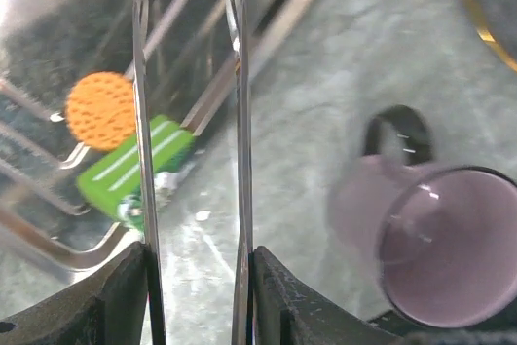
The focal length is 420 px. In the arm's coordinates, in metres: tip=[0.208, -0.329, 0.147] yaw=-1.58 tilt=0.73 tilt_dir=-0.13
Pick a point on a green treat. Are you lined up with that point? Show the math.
Green treat: pixel (110, 179)
Going straight down, the gripper lands at: (187, 194)
Error right in the picture ~ -0.045 m
Error up in the picture ~ 0.016 m
Picture right, in the arm's axes = (cos(yaw), sin(yaw)) = (cos(-1.58), sin(-1.58)) = (-0.009, -1.000)
Picture up, in the arm's axes = (-sin(yaw), cos(yaw)) = (1.000, -0.009)
Move = error right * picture right + error up * picture up = -0.045 * (-0.009, -1.000) + 0.016 * (1.000, -0.009) = (0.016, 0.045) m
Goal = tip + move = (0.208, -0.329) + (0.016, 0.045) = (0.224, -0.284) m
Distance to move = sqrt(0.016**2 + 0.045**2) = 0.048 m
Lined up (within 0.02 m)? 0.048 >= 0.02, so no
